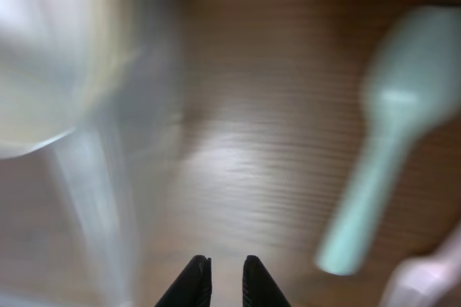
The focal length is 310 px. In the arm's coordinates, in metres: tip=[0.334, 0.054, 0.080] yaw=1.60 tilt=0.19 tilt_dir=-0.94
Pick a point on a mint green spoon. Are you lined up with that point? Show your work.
Mint green spoon: pixel (425, 72)
Where the gripper would land: (249, 147)
Error right in the picture ≈ 0.077 m
Error up in the picture ≈ 0.047 m
Picture right, in the arm's axes = (cos(yaw), sin(yaw)) = (cos(1.60), sin(1.60)) = (-0.029, 1.000)
Picture up, in the arm's axes = (-sin(yaw), cos(yaw)) = (-1.000, -0.029)
Move = error right · picture right + error up · picture up = 0.077 · (-0.029, 1.000) + 0.047 · (-1.000, -0.029) = (-0.049, 0.076) m
New position = tip + move = (0.334, 0.054) + (-0.049, 0.076) = (0.285, 0.130) m
Length of the move = √((-0.049)² + 0.076²) = 0.090 m
Lined up (within 0.02 m)? 0.090 ≥ 0.02, so no
